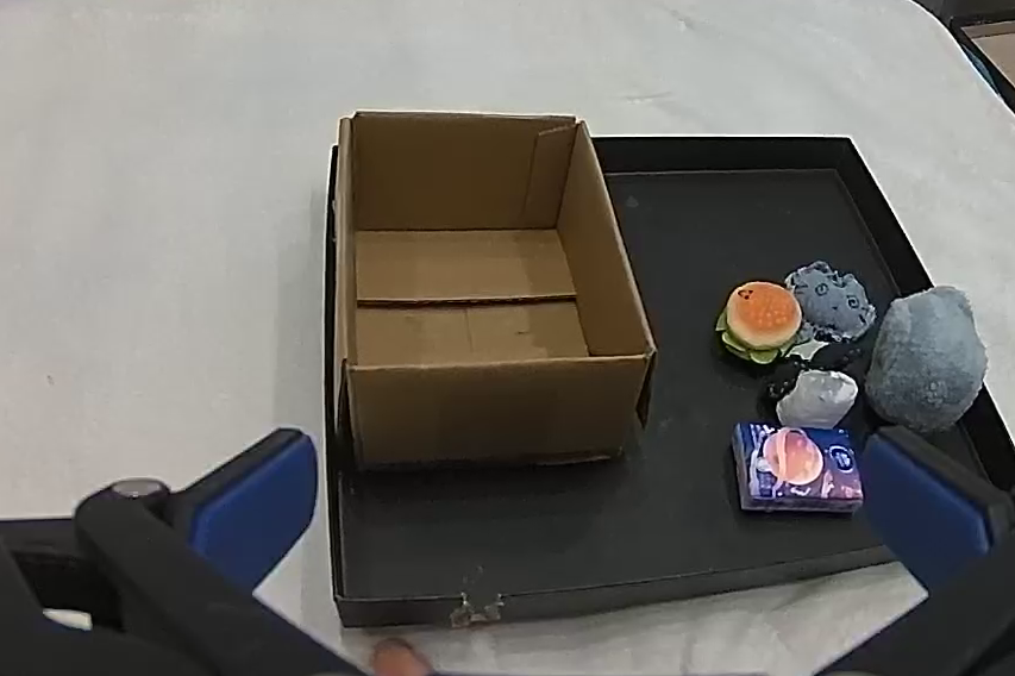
To put the tray at 456,543 where the burger plush at 759,323 is, should it go right or left in the photo? right
Direction check: does moving the blue packet at 785,467 to the cardboard box at 488,312 mean going left or right in the image? left
Picture-wise, is the tray at 456,543 up or down from the burger plush at 759,323? down
Compared with 2 centimetres, is the burger plush at 759,323 narrower? Reply YES or NO. NO
